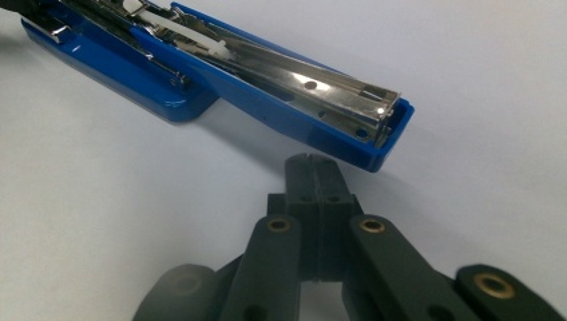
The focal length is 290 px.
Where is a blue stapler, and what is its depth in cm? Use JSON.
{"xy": [175, 59], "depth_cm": 11.5}
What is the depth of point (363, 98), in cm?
8.9
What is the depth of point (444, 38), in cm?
16.4
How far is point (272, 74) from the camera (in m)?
0.101
